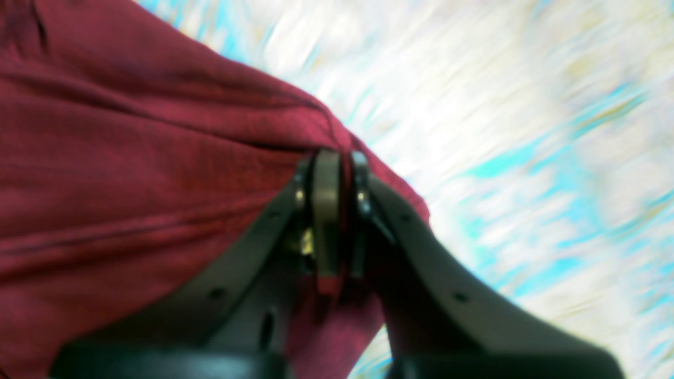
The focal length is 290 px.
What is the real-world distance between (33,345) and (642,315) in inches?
14.07

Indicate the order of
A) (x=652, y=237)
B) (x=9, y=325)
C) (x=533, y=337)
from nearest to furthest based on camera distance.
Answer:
(x=533, y=337) < (x=9, y=325) < (x=652, y=237)

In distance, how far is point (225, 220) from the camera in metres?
0.16

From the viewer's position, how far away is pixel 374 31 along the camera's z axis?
199mm

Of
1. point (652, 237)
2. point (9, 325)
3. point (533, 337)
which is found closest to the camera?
point (533, 337)

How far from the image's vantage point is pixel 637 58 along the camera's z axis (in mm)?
217

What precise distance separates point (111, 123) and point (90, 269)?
78mm

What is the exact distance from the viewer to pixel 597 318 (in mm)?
186

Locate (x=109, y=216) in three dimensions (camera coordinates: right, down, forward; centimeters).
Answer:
(-12.1, 1.4, 15.2)

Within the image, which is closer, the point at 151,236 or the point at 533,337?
the point at 533,337

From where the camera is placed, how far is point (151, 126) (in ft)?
0.52

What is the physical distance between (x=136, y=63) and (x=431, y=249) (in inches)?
7.13

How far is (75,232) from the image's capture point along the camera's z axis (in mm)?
148

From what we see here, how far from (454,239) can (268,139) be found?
0.432 feet

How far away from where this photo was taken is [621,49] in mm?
217

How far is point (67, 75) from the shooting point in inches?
6.19

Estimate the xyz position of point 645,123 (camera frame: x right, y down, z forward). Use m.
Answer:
(0.228, -0.049, 0.210)

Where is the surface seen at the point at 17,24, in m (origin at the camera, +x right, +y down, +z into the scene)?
(-0.178, -0.092, 0.156)

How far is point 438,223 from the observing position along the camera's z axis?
18.7cm

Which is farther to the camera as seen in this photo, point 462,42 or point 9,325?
point 462,42

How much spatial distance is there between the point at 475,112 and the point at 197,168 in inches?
7.19

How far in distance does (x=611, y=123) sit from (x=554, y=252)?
0.352ft

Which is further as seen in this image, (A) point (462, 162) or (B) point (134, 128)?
(A) point (462, 162)
